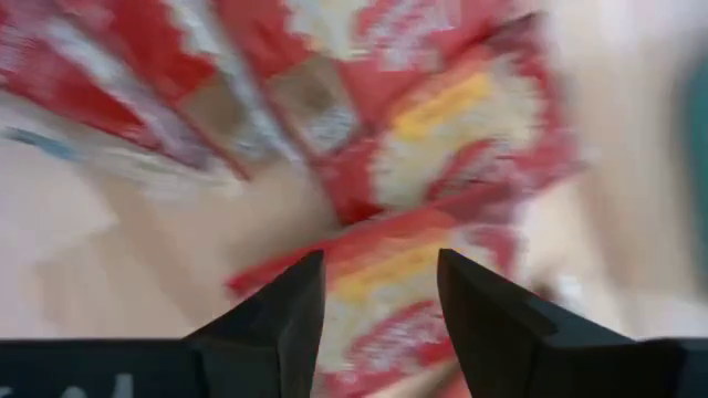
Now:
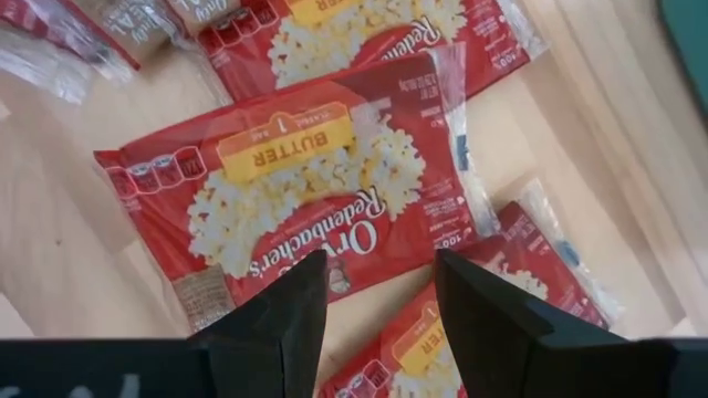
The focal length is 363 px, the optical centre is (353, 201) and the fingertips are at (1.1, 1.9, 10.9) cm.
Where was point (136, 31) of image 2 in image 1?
[254, 150]
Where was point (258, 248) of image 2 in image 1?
[352, 348]
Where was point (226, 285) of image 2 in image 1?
[321, 380]
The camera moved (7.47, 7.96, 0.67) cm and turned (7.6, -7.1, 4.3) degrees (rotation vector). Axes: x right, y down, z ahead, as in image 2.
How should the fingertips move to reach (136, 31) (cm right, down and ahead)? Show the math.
Same point in image 1: (254, 150)
Lens distortion: small
Without the rotation = (254, 150) rotated by (-7.6, 7.1, -4.3) degrees = (300, 205)
Disparity in y = 205 − 31 = 174 px
Pixels from centre = 205 − 201 = 4 px
Depth = (focal length × move down − pixels from centre × move ahead) / disparity = (363 × 7.96 − 4 × 0.67) / 174 = (2889.48 − 2.68) / 174 = 2886.8 / 174 = 16.6 cm
Right of the camera ≈ -10.1 cm
Down from the camera ≈ -7.9 cm
From the fingertips = (right, down, depth) − fingertips = (-10.1, -7.9, 16.6) − (1.1, 1.9, 10.9) = (-11.2, -9.8, 5.7) cm
Between the fingers? no
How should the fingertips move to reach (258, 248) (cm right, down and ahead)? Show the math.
Same point in image 1: (352, 348)
Lens distortion: small
Without the rotation = (352, 348) rotated by (-7.6, 7.1, -4.3) degrees = (413, 407)
Disparity in y = 407 − 248 = 159 px
Pixels from centre = 407 − 201 = 206 px
Depth = (focal length × move down − pixels from centre × move ahead) / disparity = (363 × 7.96 − 206 × 0.67) / 159 = (2889.48 − 138.02) / 159 = 2751.46 / 159 = 17.3 cm
Right of the camera = (x − centre x) × depth / focal length = (258 − 353) × 17.3 / 363 = -4.5 cm
Down from the camera = (y − centre y) × depth / focal length = (248 − 201) × 17.3 / 363 = 2.2 cm
From the fingertips = (right, down, depth) − fingertips = (-4.5, 2.2, 17.3) − (1.1, 1.9, 10.9) = (-5.6, 0.3, 6.4) cm
Between the fingers? no
